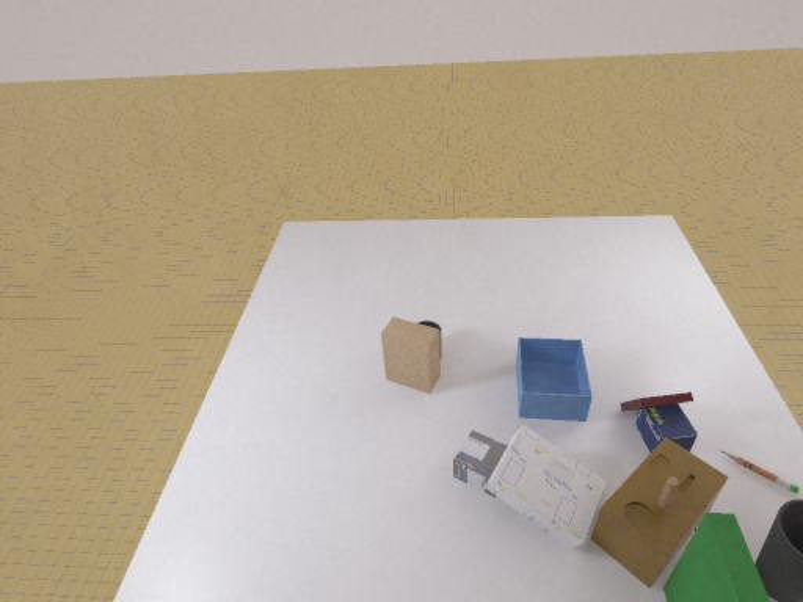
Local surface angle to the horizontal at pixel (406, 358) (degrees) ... 90
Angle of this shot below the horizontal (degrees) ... 39
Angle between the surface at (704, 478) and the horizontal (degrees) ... 0
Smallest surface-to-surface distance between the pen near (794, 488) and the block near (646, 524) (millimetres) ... 91
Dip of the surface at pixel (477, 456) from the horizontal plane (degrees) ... 0
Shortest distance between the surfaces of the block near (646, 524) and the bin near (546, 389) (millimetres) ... 109
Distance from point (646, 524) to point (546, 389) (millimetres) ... 277
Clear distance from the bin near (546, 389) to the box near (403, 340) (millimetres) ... 126
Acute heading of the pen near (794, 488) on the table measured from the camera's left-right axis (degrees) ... 42
